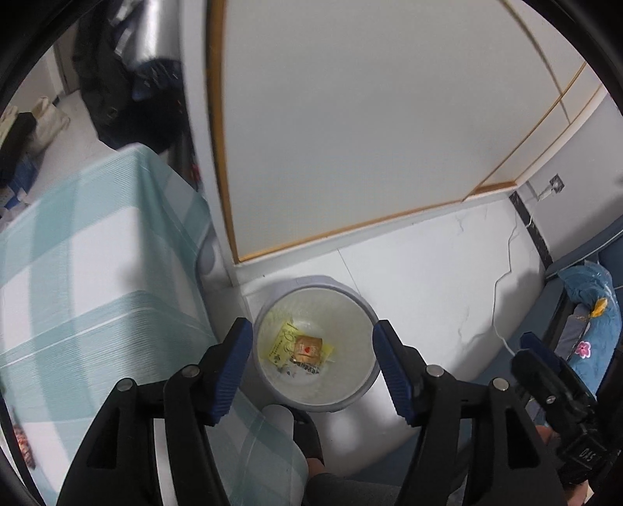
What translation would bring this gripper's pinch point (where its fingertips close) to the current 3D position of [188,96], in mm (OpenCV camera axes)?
(-94, -165, 2)

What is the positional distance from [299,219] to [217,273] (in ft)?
0.937

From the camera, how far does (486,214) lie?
2.960 ft

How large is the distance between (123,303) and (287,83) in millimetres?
214

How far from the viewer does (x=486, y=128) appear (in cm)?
32.5

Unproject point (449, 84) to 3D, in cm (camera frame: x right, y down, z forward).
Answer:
(18.1, -23.5, 20.4)

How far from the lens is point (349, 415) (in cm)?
50.3

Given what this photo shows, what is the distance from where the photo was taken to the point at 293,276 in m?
0.614

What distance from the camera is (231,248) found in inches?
15.76

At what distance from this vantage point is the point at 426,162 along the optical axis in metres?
0.394

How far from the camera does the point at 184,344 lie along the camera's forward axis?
158 millimetres

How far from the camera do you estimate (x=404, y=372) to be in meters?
0.075

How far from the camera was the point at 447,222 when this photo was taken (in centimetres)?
80.8

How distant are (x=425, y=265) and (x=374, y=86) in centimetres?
62.5

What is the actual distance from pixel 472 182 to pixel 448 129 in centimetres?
39.5

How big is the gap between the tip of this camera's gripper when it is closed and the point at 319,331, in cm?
42.4

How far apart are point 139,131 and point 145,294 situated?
0.909 ft

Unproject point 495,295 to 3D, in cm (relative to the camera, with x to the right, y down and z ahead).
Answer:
(72.5, 11.7, 73.3)

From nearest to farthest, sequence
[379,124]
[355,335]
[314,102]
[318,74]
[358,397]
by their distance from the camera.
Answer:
1. [318,74]
2. [314,102]
3. [379,124]
4. [358,397]
5. [355,335]

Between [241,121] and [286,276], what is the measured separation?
0.456 meters

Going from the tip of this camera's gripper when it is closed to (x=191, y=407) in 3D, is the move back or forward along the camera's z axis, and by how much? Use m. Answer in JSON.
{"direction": "back", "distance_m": 0.074}

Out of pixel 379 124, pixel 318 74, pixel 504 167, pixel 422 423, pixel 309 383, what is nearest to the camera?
pixel 422 423

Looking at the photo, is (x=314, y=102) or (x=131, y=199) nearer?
(x=131, y=199)

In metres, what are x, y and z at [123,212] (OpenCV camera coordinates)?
(-0.147, -0.042, 0.143)

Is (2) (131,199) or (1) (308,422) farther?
(1) (308,422)

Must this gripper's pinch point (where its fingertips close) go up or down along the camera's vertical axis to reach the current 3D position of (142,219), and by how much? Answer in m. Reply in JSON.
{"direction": "up", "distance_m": 0.071}

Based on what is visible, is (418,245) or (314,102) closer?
(314,102)
